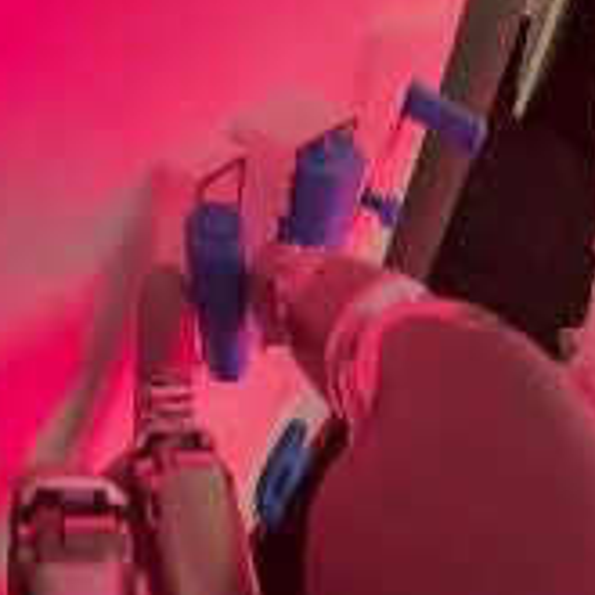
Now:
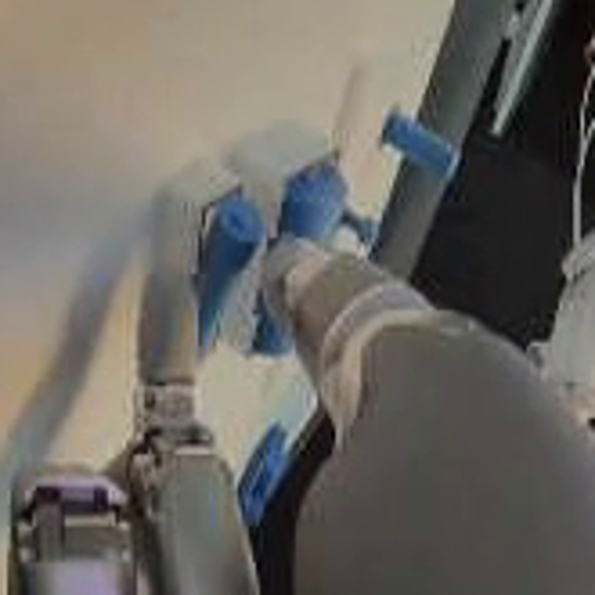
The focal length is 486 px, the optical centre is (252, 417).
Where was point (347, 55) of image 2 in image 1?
[364, 22]
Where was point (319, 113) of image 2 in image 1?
[333, 84]
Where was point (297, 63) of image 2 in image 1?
[308, 28]
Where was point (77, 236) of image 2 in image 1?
[65, 221]
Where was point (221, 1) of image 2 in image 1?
out of view
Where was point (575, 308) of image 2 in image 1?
out of view
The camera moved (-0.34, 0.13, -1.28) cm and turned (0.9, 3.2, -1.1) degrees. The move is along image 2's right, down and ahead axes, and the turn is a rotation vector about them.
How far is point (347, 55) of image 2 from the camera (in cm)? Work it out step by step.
Same point in image 1: (364, 22)
Lens distortion: too large to triangulate
Depth ~ 17.6 cm
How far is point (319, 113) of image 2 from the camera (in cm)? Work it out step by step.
Same point in image 1: (333, 84)
Lens distortion: too large to triangulate
Depth ~ 17.8 cm
